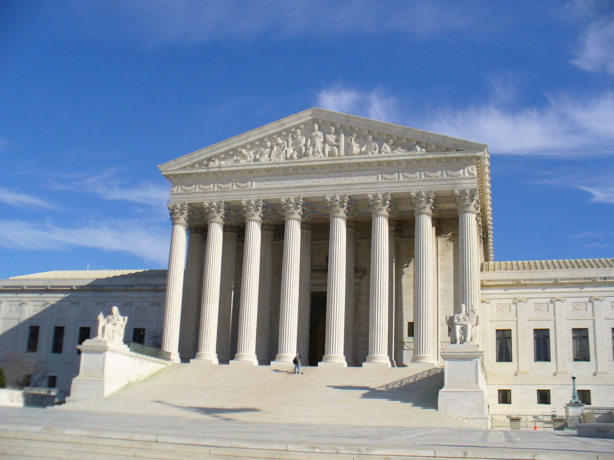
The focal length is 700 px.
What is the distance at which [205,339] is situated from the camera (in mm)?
43216

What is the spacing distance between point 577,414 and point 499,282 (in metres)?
10.4

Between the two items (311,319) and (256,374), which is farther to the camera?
(311,319)

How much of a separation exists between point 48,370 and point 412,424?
35.7 metres

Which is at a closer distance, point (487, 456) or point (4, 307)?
point (487, 456)

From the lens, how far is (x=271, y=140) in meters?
45.1

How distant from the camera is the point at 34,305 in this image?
2280 inches

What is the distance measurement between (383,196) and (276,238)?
10.7 m

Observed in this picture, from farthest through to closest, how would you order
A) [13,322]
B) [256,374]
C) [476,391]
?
[13,322] → [256,374] → [476,391]

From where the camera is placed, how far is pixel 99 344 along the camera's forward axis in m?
35.9

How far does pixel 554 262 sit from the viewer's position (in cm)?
4965

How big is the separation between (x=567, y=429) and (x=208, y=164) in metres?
26.5

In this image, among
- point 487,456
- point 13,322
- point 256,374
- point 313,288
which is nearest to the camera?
point 487,456

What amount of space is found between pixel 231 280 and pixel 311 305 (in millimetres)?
5976

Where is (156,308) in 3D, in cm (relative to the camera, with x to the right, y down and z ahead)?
(-1184, 616, 5466)

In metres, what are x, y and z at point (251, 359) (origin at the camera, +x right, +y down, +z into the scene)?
(-3.35, 7.85, 42.28)

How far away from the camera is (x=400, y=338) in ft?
148

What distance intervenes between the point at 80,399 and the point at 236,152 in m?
18.5

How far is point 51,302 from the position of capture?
57504 millimetres

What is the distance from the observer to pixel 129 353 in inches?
1481

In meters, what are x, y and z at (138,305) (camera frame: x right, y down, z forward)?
(-13.40, 6.05, 55.38)

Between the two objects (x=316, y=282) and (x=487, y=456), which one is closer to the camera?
(x=487, y=456)

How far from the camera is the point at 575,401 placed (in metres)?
38.7
